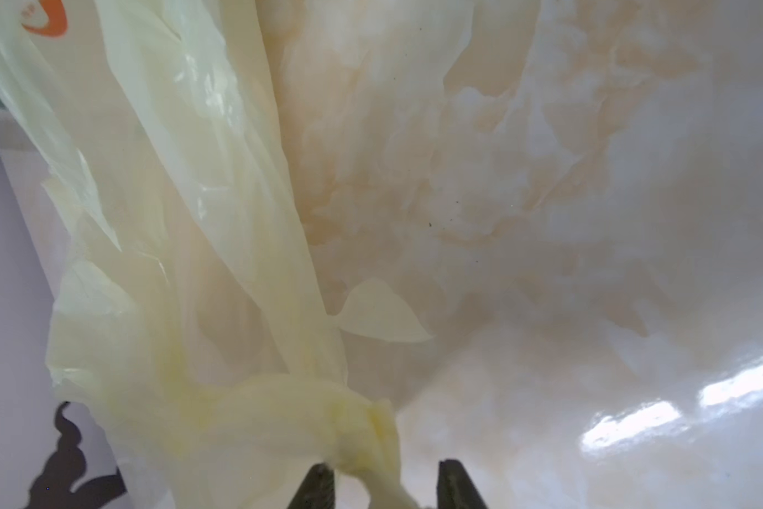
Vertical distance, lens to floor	149 mm
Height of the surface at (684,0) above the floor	0 mm
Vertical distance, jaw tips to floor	79 mm
